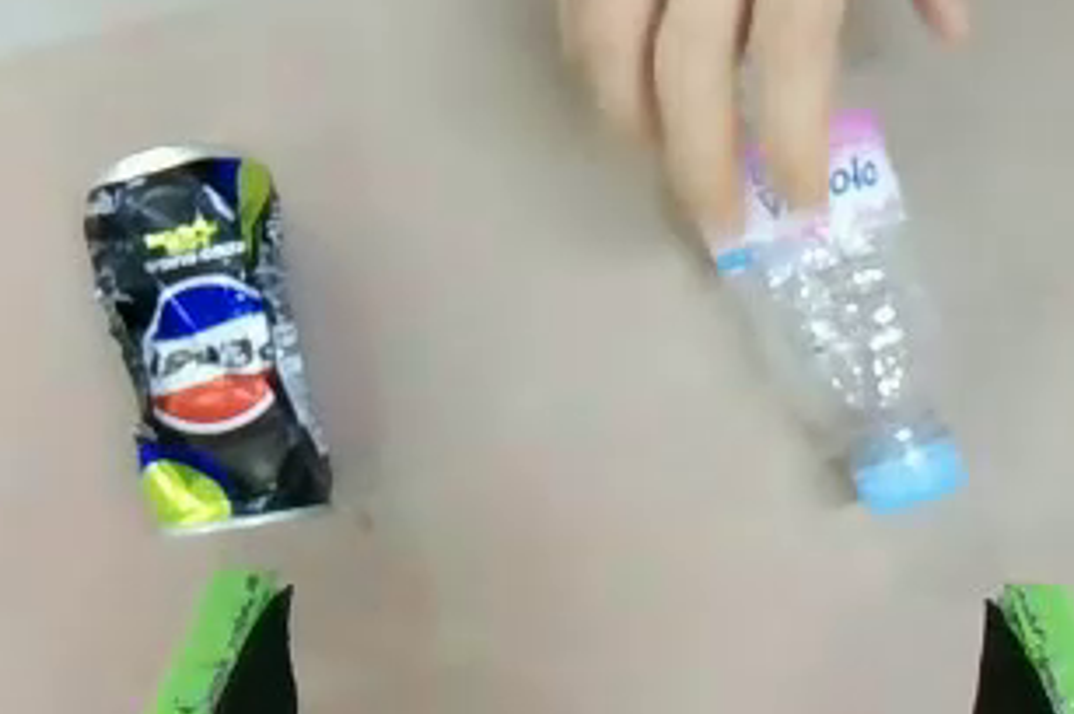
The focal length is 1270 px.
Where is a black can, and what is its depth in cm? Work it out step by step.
Position in the image: (180, 225)
Endpoints: (168, 147), (240, 522)
Apparent span = √((240 - 168)² + (522 - 147)²) = 382 px
Physical span ≈ 10.7 cm
Depth = focal length × physical span / apparent span = 1270 × 10.7 / 382 = 35.6 cm
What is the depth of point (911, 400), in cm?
36.5
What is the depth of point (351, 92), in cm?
39.7
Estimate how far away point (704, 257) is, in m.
0.398
